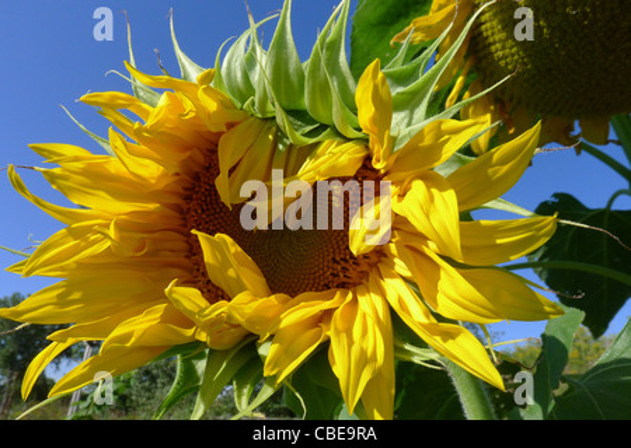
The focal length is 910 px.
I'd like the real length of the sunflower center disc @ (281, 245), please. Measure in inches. 4.5 inches
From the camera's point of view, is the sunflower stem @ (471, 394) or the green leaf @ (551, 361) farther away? the green leaf
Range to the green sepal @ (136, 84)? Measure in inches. 20.8 inches
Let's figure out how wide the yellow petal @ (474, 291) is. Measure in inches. 1.1 inches
